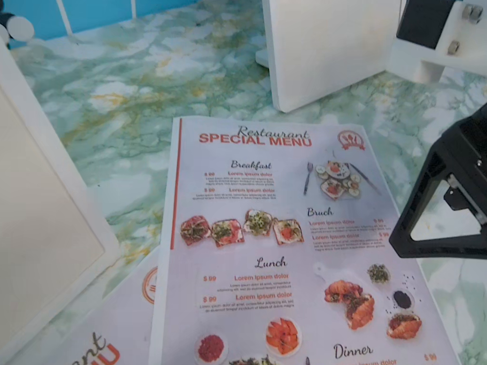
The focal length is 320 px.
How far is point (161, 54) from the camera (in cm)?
39.9
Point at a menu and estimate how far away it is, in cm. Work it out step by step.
Location: (298, 335)
Edge pixels: (154, 311), (447, 338)
Apparent span = √((447 - 154)² + (338 - 311)²) = 294 px
Real span ≈ 21.1 cm
Depth = focal length · real span / apparent span = 320 · 21.1 / 294 = 23.0 cm
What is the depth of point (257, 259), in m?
0.25
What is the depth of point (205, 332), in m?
0.21
